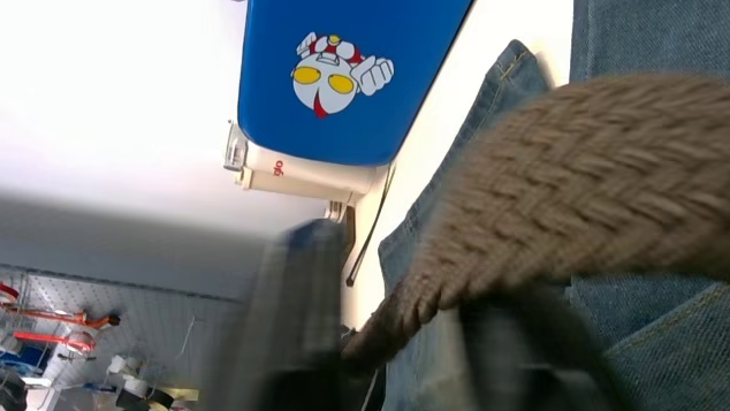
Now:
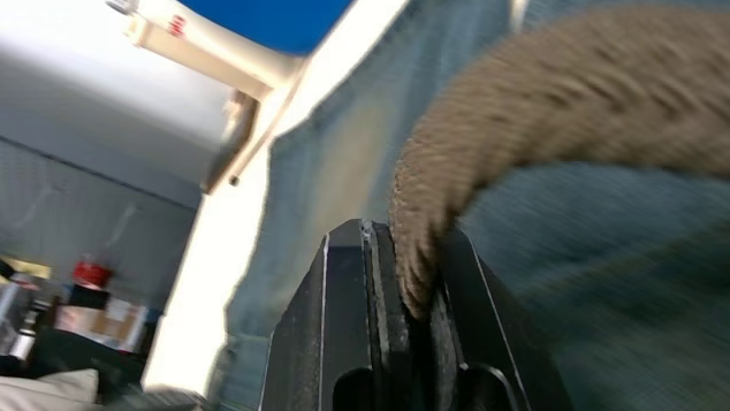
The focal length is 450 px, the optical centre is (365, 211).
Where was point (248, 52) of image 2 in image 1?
[337, 172]
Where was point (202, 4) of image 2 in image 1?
[296, 149]
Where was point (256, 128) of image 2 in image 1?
[357, 231]
